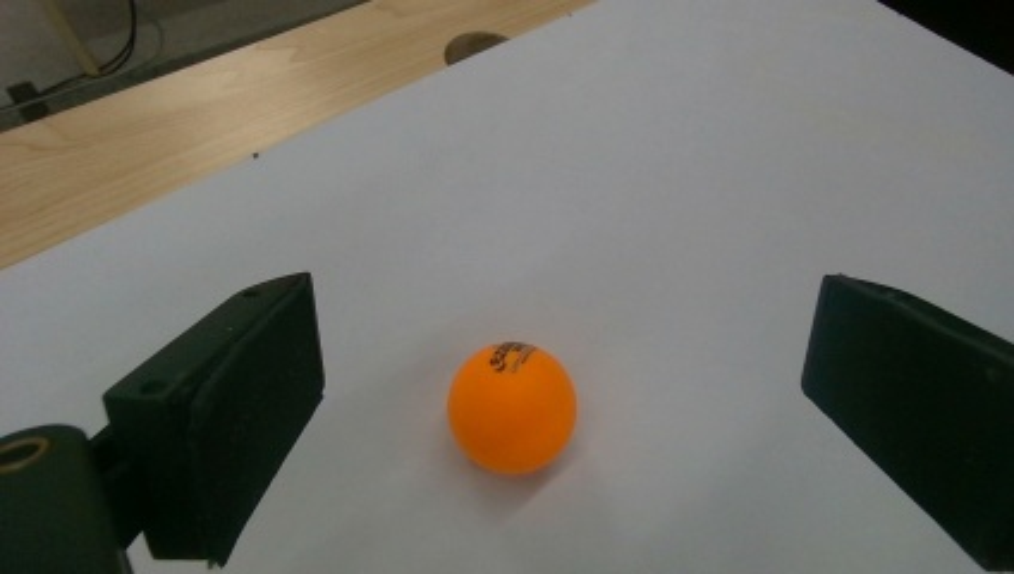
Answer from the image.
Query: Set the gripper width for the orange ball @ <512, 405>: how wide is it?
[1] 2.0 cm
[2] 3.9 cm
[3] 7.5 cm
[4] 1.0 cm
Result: 2
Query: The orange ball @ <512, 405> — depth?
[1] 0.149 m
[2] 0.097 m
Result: 1
